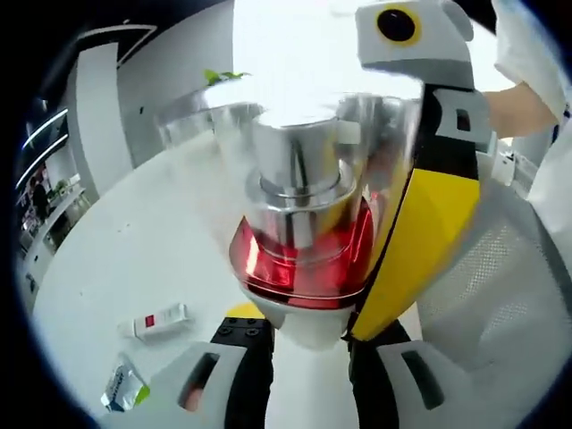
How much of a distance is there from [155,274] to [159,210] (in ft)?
0.692

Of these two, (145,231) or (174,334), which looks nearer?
(174,334)

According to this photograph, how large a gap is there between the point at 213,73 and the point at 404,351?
1.024 m

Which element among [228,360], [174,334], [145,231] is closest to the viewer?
[228,360]

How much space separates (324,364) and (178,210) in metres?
0.396

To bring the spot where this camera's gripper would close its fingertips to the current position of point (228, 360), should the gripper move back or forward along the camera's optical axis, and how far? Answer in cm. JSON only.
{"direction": "back", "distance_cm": 7.2}

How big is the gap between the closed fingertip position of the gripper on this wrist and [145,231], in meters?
0.378

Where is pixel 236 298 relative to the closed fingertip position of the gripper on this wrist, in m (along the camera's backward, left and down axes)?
(-0.075, 0.078, 0.042)

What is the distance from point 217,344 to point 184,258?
9.32 inches

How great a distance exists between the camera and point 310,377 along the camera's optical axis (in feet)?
0.426

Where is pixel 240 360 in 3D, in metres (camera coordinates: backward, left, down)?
(-0.054, 0.024, 0.053)

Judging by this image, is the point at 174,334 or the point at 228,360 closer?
the point at 228,360

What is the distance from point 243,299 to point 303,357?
0.314 feet

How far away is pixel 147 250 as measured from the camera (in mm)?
254

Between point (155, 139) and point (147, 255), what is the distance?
2604 mm

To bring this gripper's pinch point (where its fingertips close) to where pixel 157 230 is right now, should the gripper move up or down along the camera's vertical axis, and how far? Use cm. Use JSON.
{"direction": "up", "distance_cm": 3.1}

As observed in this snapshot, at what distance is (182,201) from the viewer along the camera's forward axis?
0.378 m

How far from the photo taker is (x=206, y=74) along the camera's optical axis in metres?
0.600

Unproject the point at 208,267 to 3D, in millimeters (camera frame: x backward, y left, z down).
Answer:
(-235, 134, 66)

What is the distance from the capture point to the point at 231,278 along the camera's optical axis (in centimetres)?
22.3

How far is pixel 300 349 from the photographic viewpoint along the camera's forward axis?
15.4cm

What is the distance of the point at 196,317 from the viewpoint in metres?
0.174

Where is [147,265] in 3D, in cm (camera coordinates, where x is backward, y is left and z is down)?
(-22.8, 26.4, 7.6)

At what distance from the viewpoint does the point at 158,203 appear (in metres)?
0.382

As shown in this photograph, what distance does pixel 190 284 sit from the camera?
0.210 m

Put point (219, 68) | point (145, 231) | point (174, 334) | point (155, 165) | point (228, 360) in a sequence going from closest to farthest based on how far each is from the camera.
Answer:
point (228, 360)
point (174, 334)
point (145, 231)
point (155, 165)
point (219, 68)
